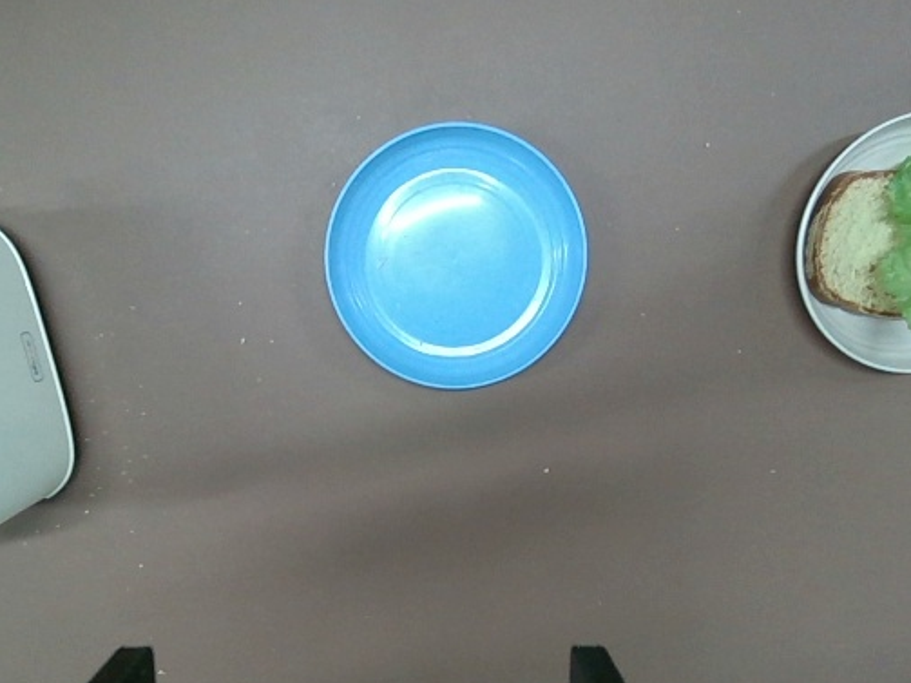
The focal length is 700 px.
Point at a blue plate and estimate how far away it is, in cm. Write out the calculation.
Position in the image: (453, 259)
Edges: (363, 348), (550, 161)
Size in pixels = √((550 - 363)² + (348 - 161)²) = 264 px
Physical size ≈ 19.9 cm
Distance from the camera = focal length · physical size / size in pixels = 700 · 19.9 / 264 = 52.8 cm
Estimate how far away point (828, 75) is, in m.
0.537
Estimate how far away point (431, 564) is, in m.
0.602
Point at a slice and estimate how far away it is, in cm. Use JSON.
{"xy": [852, 234], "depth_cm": 53.6}
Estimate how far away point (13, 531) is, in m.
0.591
